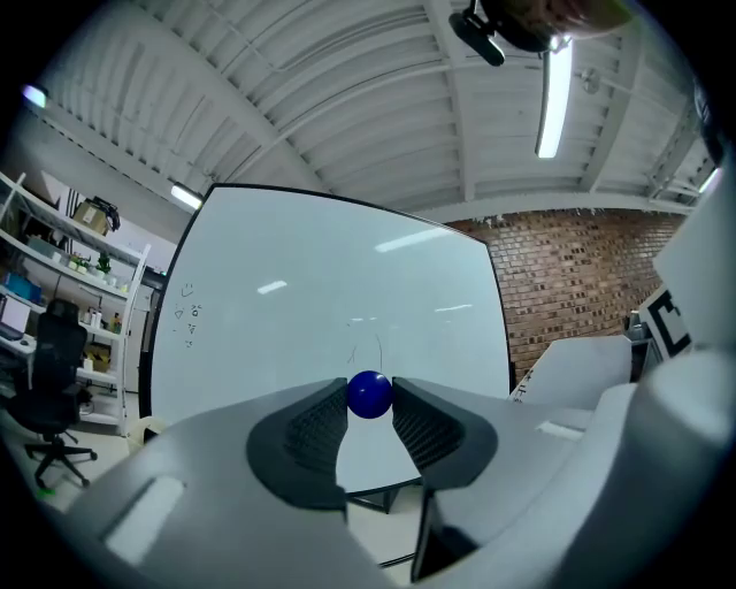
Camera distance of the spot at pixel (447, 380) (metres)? approximately 0.454 m
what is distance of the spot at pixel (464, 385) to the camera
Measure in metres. approximately 0.464 m
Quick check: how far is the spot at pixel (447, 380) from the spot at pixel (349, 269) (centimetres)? approximately 43.1 cm
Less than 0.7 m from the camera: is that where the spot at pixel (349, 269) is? yep
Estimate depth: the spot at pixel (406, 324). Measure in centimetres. approximately 46.6 cm
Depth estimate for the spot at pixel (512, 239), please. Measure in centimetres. approximately 128.8 cm
